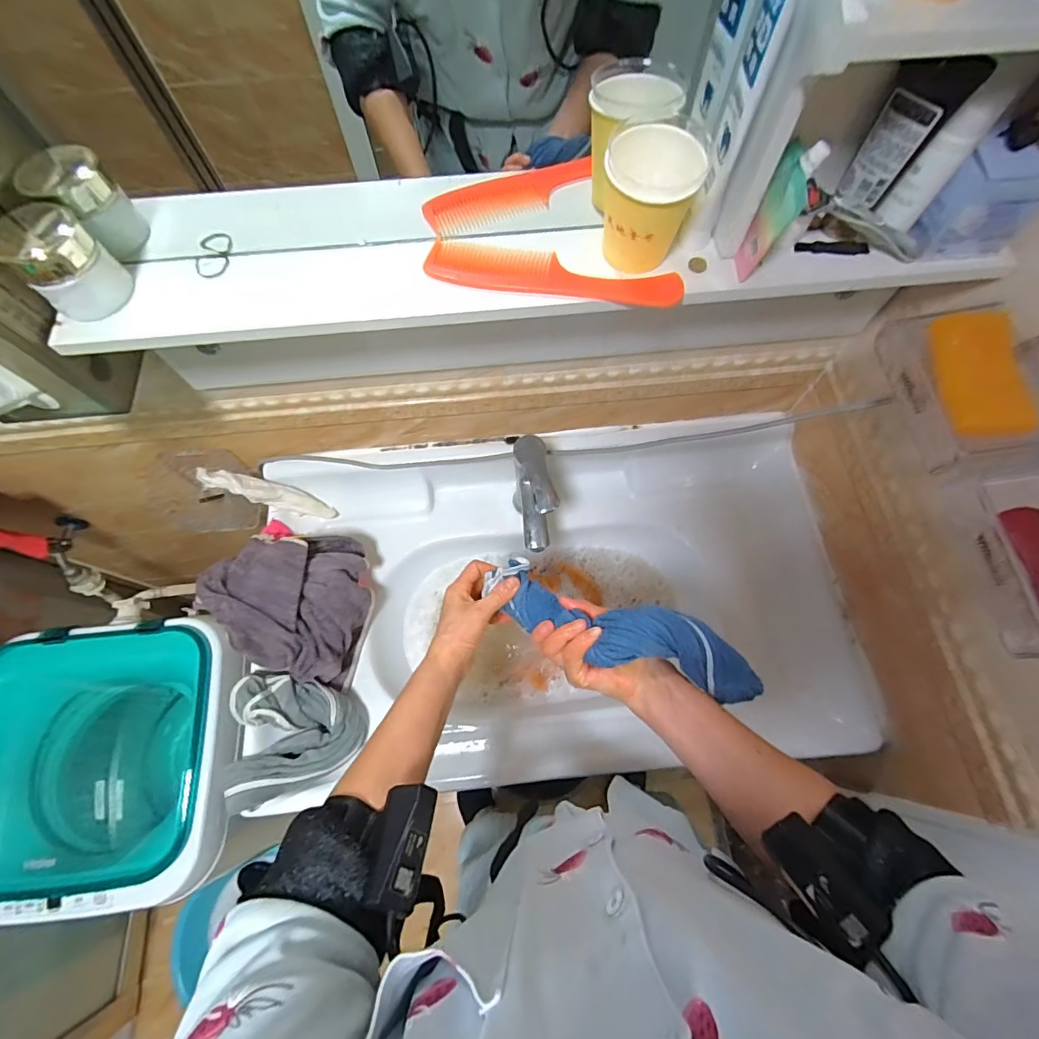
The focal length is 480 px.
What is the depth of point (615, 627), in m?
0.413
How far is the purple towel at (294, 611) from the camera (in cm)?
64.9
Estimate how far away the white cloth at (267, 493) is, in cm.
71.3
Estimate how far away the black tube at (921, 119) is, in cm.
33.5
